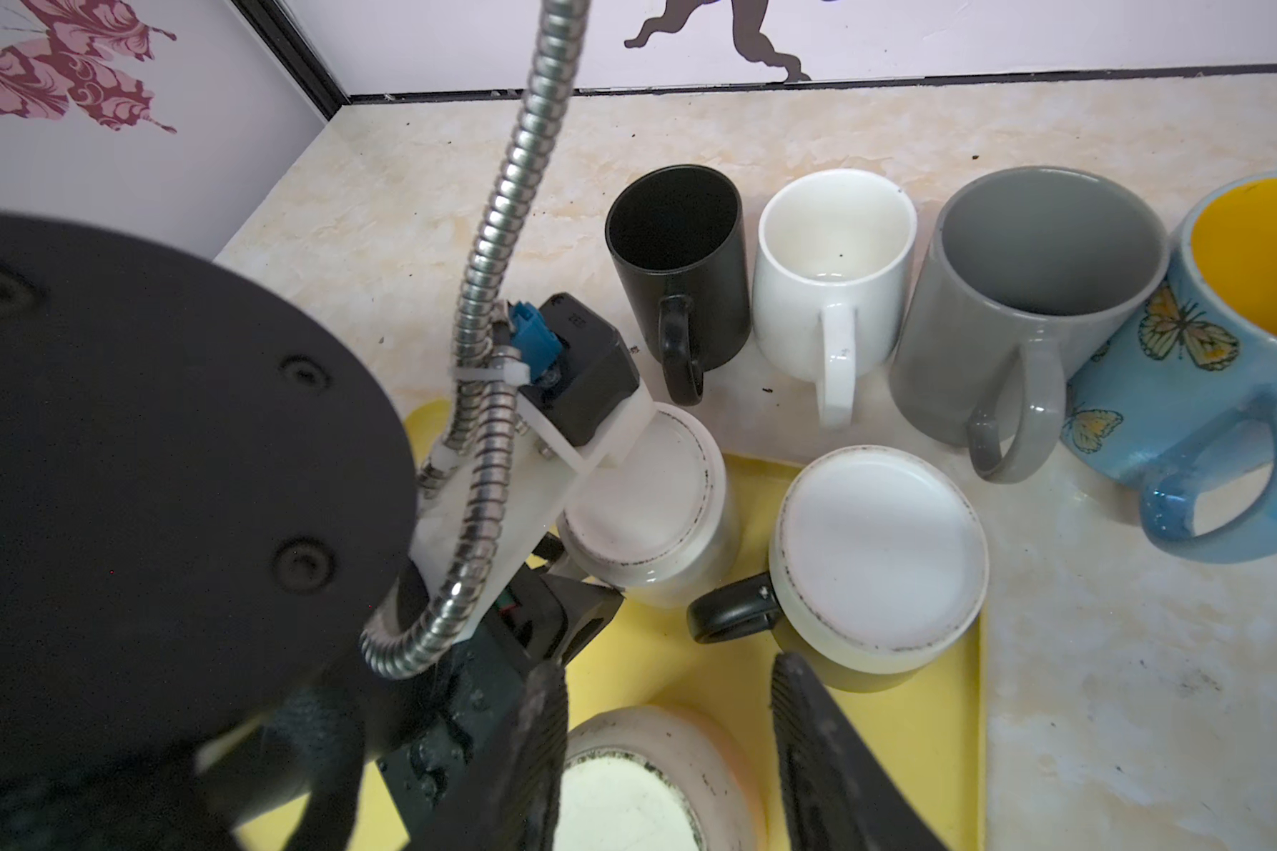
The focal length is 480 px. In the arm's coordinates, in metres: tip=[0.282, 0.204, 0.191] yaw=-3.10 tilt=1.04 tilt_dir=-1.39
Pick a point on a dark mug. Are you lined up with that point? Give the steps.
Dark mug: pixel (880, 549)
Spot straight below the gripper: (743, 705)
Offset right in the picture ≈ 0.060 m
Offset up in the picture ≈ 0.041 m
Picture right, in the arm's axes = (cos(yaw), sin(yaw)) = (cos(-3.10), sin(-3.10)) = (-0.999, -0.042)
Picture up, in the arm's axes = (-sin(yaw), cos(yaw)) = (0.042, -0.999)
Move = offset right × picture right + offset up × picture up = 0.060 × (-0.999, -0.042) + 0.041 × (0.042, -0.999) = (-0.058, -0.043) m
Target = tip + move = (0.282, 0.204) + (-0.058, -0.043) = (0.224, 0.161) m
Length of the move = √((-0.058)² + (-0.043)²) = 0.072 m
Lined up (within 0.02 m)? 0.072 ≥ 0.02, so no
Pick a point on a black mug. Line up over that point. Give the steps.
Black mug: pixel (676, 245)
Spot straight below the gripper: (743, 705)
Offset right in the picture ≈ -0.016 m
Offset up in the picture ≈ 0.252 m
Picture right, in the arm's axes = (cos(yaw), sin(yaw)) = (cos(-3.10), sin(-3.10)) = (-0.999, -0.042)
Picture up, in the arm's axes = (-sin(yaw), cos(yaw)) = (0.042, -0.999)
Move = offset right × picture right + offset up × picture up = -0.016 × (-0.999, -0.042) + 0.252 × (0.042, -0.999) = (0.027, -0.251) m
Target = tip + move = (0.282, 0.204) + (0.027, -0.251) = (0.309, -0.047) m
Length of the move = √(0.027² + (-0.251)²) = 0.252 m
Lined up before moving (within 0.02 m)? 0.252 ≥ 0.02, so no
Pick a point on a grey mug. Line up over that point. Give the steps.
Grey mug: pixel (1041, 252)
Spot straight below the gripper: (743, 705)
Offset right in the picture ≈ 0.166 m
Offset up in the picture ≈ 0.172 m
Picture right, in the arm's axes = (cos(yaw), sin(yaw)) = (cos(-3.10), sin(-3.10)) = (-0.999, -0.042)
Picture up, in the arm's axes = (-sin(yaw), cos(yaw)) = (0.042, -0.999)
Move = offset right × picture right + offset up × picture up = 0.166 × (-0.999, -0.042) + 0.172 × (0.042, -0.999) = (-0.159, -0.179) m
Target = tip + move = (0.282, 0.204) + (-0.159, -0.179) = (0.123, 0.025) m
Length of the move = √((-0.159)² + (-0.179)²) = 0.239 m
Lined up before moving (within 0.02 m)? 0.239 ≥ 0.02, so no
